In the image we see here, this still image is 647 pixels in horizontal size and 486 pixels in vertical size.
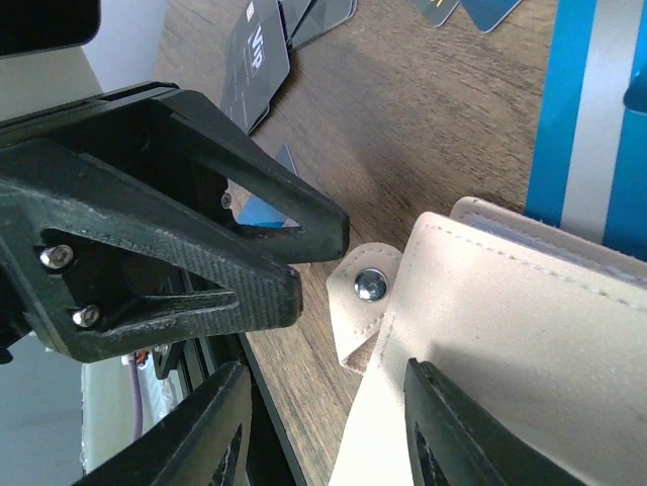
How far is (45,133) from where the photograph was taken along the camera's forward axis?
0.102 meters

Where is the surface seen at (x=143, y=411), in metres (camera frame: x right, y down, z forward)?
(-0.161, 0.152, 0.352)

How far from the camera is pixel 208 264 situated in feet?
0.293

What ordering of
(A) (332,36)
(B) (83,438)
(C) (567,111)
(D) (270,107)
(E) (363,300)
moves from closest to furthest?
1. (C) (567,111)
2. (E) (363,300)
3. (A) (332,36)
4. (D) (270,107)
5. (B) (83,438)

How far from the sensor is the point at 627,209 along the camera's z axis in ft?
0.258

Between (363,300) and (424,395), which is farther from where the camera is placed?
(363,300)

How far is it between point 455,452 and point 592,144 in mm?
70

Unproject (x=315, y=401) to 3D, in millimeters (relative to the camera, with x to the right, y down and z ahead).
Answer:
(-2, 63, 157)

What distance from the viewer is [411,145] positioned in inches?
5.04

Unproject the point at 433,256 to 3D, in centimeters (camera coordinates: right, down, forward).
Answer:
(2.8, 0.3, 9.7)

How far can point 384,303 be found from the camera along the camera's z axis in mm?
112

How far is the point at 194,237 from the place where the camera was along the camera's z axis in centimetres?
8.8

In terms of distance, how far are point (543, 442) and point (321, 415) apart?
0.319 ft

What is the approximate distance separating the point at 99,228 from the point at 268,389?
0.127 meters

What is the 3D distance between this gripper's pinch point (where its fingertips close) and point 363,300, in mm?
28

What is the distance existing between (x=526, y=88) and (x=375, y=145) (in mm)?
54

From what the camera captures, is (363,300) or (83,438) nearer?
(363,300)

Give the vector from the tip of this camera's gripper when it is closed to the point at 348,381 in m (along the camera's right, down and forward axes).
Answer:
(0.008, 0.016, 0.048)

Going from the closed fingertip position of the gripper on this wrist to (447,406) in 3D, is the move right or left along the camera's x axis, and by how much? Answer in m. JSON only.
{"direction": "right", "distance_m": 0.021}

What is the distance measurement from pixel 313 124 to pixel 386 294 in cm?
9.6

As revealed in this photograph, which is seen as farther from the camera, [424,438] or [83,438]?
[83,438]

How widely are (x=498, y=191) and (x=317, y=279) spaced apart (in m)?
0.083

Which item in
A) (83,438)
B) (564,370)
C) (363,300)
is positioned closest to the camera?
(564,370)

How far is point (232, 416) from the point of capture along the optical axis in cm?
8.4

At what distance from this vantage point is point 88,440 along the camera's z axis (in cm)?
62.2

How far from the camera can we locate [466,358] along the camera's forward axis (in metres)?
0.085

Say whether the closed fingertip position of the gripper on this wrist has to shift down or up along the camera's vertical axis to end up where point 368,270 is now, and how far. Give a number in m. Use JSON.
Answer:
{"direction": "up", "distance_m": 0.027}
